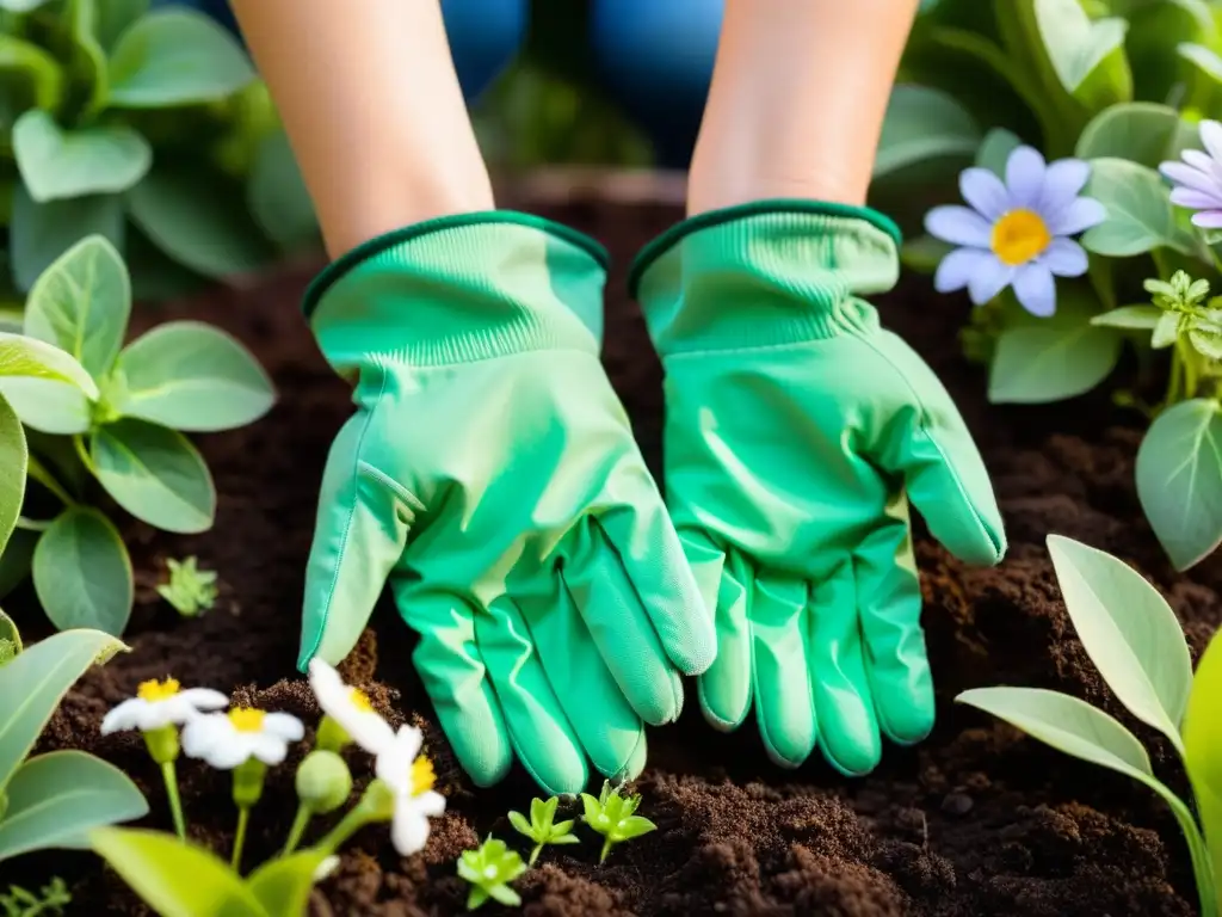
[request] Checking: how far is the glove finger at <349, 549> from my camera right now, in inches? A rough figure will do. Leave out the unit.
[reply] 25
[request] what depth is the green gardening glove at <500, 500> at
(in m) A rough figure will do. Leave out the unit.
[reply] 0.67
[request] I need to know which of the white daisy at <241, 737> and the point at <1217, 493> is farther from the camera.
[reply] point at <1217, 493>
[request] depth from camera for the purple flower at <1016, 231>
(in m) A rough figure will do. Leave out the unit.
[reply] 0.75
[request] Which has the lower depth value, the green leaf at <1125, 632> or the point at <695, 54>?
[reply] green leaf at <1125, 632>
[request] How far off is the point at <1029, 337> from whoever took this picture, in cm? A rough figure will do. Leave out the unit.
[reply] 77
